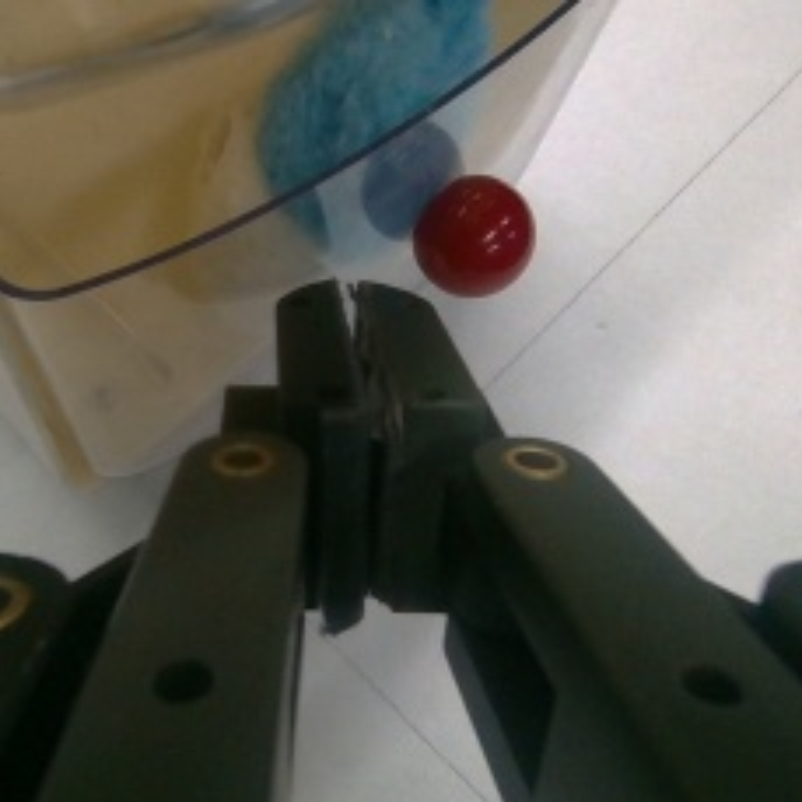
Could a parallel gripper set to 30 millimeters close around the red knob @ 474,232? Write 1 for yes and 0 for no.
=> 1
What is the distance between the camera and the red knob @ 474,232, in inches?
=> 4.2
